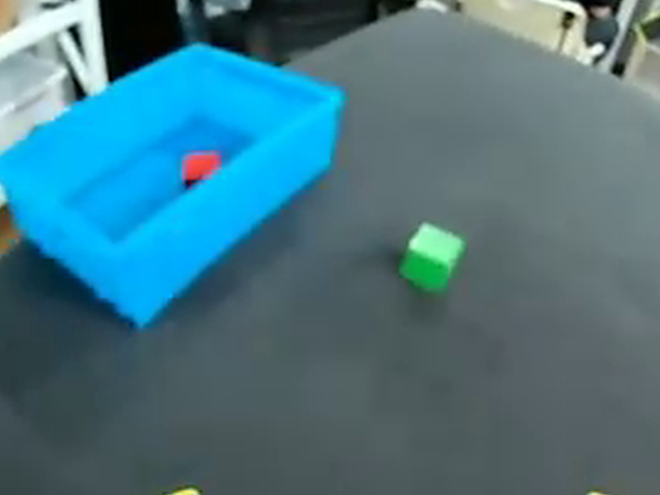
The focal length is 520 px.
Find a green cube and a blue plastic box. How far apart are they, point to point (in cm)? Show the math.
Green cube: at (432, 259), depth ≈ 34.1 cm
Blue plastic box: at (92, 185), depth ≈ 36.7 cm
Offset across the image ≈ 28.0 cm
Depth offset = 36.7 − 34.1 = 2.6 cm
Total distance = √(offset across the image² + depth offset²) = √(28.0² + 2.6²) = 28.1 cm
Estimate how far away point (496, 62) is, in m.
0.653
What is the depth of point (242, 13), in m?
1.194
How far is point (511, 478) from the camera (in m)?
0.278
